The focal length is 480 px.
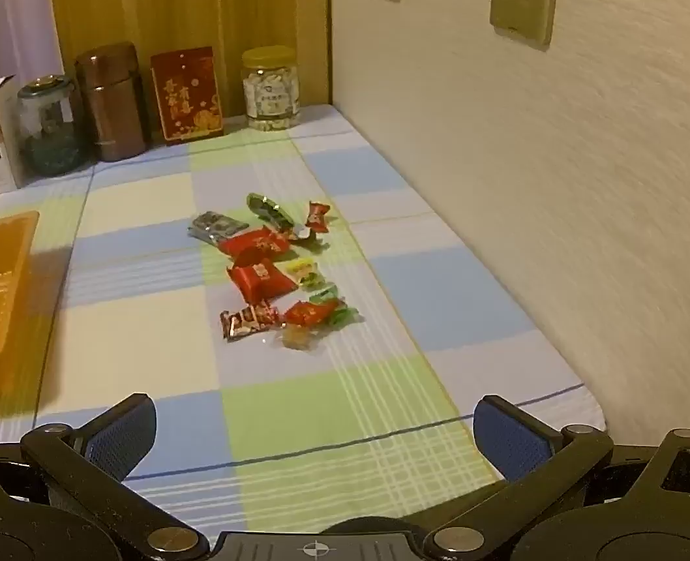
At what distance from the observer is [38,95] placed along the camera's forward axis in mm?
651

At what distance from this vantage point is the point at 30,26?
1246mm

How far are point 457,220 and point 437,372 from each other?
0.231m

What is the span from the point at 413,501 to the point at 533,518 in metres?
0.278

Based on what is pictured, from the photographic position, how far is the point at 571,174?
367mm

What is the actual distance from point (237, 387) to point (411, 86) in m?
0.442

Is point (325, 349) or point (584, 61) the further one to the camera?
point (325, 349)

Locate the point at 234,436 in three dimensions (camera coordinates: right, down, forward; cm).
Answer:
(-8.4, 11.9, 35.5)

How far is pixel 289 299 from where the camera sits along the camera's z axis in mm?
481

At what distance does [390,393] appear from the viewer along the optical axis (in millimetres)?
391

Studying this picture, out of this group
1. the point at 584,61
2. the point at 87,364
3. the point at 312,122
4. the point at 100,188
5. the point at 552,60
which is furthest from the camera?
the point at 312,122

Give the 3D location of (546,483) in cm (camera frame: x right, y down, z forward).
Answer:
(3.4, 3.4, 7.2)

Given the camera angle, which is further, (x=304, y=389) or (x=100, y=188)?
(x=100, y=188)

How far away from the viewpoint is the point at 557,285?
1.352 ft

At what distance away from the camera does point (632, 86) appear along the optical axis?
0.278m

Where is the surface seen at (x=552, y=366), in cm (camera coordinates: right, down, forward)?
(18.8, 7.6, 40.9)

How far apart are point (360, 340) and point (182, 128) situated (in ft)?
1.817

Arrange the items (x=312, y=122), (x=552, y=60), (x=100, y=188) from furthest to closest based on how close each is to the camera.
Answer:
(x=312, y=122)
(x=100, y=188)
(x=552, y=60)

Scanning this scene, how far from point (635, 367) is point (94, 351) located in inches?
18.75

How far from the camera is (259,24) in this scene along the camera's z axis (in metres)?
0.804

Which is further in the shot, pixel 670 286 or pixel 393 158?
pixel 393 158

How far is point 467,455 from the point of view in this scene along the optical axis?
0.341 meters

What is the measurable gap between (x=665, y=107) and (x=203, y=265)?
469 millimetres
